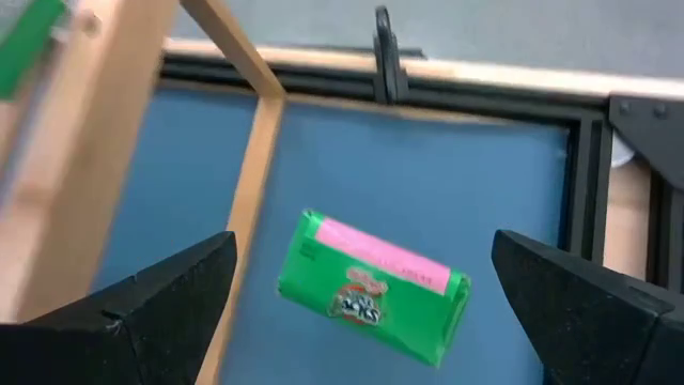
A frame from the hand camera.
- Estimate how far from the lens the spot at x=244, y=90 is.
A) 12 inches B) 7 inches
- A
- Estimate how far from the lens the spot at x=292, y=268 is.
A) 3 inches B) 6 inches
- B
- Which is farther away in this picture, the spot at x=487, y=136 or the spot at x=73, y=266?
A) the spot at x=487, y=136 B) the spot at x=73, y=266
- A
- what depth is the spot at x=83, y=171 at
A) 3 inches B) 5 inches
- B
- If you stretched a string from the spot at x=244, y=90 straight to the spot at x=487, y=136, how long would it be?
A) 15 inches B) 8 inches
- B
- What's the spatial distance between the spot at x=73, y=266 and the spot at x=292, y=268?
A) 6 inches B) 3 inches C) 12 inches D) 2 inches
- B
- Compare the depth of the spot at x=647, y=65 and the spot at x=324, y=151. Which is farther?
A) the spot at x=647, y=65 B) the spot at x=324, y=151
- A
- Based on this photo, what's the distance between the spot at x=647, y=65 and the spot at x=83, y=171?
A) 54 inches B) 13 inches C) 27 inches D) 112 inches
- A
